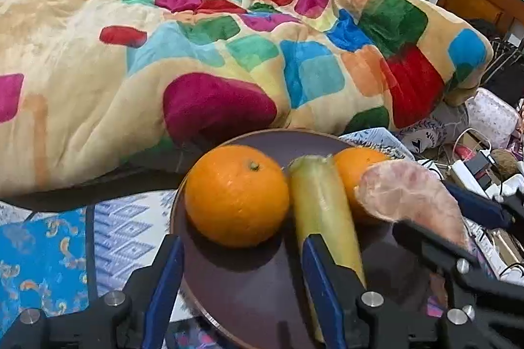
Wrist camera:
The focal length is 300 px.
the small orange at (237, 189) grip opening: 0.062 metres
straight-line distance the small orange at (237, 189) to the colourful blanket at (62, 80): 0.334 metres
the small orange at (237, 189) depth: 0.164 metres
